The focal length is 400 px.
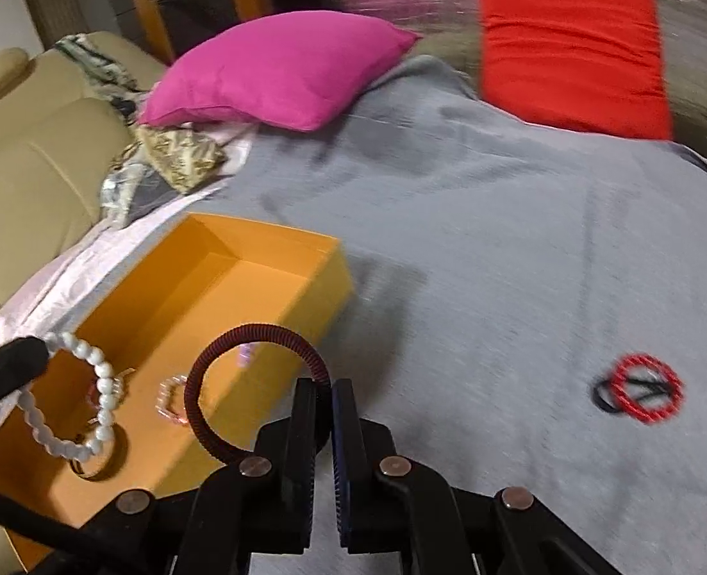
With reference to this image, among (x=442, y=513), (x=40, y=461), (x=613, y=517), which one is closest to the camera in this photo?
(x=442, y=513)

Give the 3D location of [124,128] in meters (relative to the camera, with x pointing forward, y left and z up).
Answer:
(0.703, 0.491, 0.350)

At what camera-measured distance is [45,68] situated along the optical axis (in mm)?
617

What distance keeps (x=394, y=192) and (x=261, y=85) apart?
228 mm

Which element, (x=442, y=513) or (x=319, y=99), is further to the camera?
(x=319, y=99)

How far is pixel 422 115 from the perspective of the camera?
53.5 centimetres

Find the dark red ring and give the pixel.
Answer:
(248, 393)

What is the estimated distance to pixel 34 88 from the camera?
58.9 cm

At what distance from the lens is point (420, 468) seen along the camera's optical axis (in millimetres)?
80

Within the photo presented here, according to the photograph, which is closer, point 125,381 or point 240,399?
point 240,399

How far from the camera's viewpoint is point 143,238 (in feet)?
1.769

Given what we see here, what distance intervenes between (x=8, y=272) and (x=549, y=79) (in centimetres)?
103.8

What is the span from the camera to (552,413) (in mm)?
245

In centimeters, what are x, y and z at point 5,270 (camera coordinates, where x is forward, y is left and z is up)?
(48.1, 59.4, 3.0)

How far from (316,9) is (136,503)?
3.593 ft

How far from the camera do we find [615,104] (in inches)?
21.75

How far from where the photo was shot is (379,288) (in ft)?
1.186

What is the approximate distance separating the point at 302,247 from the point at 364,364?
0.397 ft
